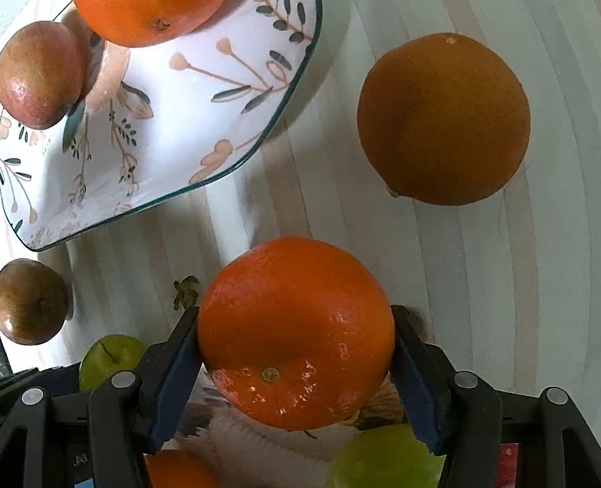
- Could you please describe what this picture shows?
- A black gripper is around a shiny orange citrus fruit above a pale striped surface, with other fruit and a patterned white plate nearby.
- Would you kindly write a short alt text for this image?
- Black gripper holding an orange fruit among other fruit on a striped surface.
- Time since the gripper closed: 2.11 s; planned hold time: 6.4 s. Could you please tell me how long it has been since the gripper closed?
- It has been 2.11 s since the gripper closed.
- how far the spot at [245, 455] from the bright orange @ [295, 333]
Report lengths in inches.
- Close to 5.7 inches.
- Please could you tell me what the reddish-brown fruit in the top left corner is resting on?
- A white patterned plate
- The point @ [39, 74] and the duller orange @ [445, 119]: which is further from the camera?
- My answer is the point @ [39, 74].
